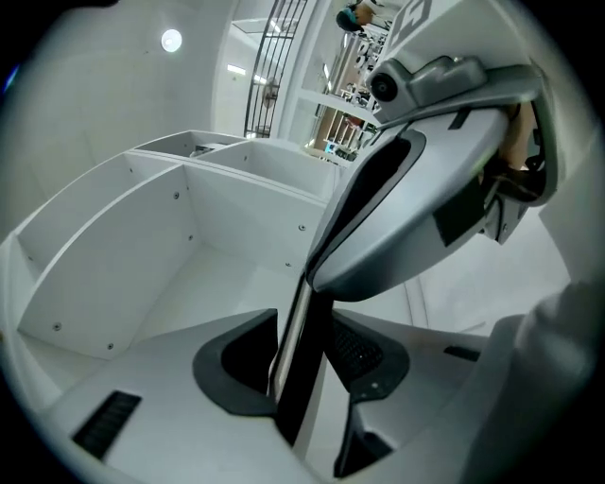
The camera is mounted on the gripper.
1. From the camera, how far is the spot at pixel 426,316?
It's about 35.5 centimeters away.
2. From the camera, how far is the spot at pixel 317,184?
It's about 49.7 centimeters away.
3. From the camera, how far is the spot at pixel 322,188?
It's about 50.1 centimeters away.
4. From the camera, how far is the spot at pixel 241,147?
It's about 39.6 centimeters away.
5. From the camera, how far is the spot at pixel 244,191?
It's about 24.2 centimeters away.
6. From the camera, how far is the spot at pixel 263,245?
It's about 33.4 centimeters away.
